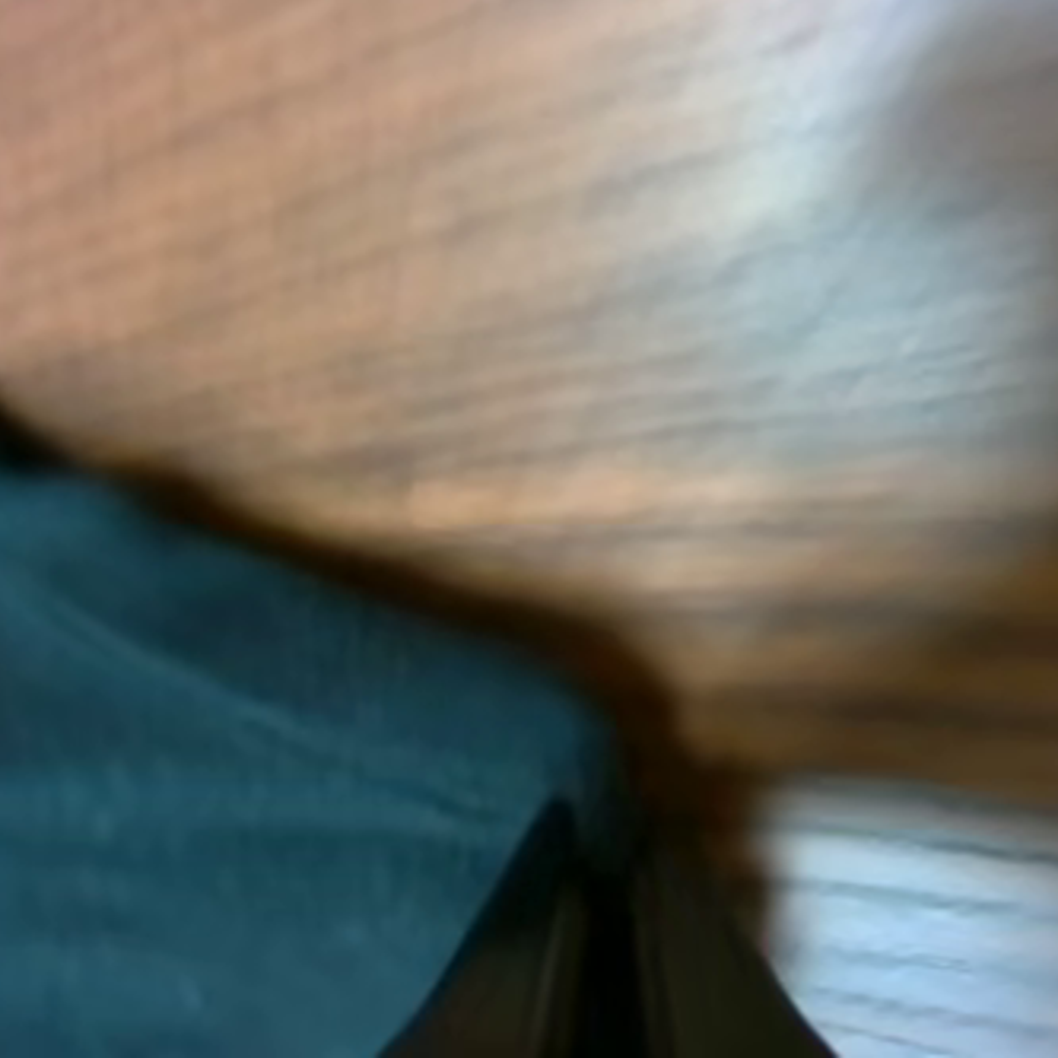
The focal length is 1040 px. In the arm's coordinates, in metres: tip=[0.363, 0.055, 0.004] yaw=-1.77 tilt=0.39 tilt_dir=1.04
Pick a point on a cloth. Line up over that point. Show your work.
Cloth: at (68, 792)
Where the gripper would land: (656, 776)
Error right in the picture ≈ -0.082 m
Error up in the picture ≈ -0.021 m
Picture right, in the arm's axes = (cos(yaw), sin(yaw)) = (cos(-1.77), sin(-1.77)) = (-0.198, -0.980)
Picture up, in the arm's axes = (-sin(yaw), cos(yaw)) = (0.980, -0.198)
Move = error right · picture right + error up · picture up = -0.082 · (-0.198, -0.980) + (-0.021) · (0.980, -0.198) = (-0.004, 0.085) m
New position = tip + move = (0.363, 0.055) + (-0.004, 0.085) = (0.359, 0.140) m
Distance to move = √((-0.004)² + 0.085²) = 0.085 m
Already lined up (within 0.02 m)? 0.085 ≥ 0.02, so no
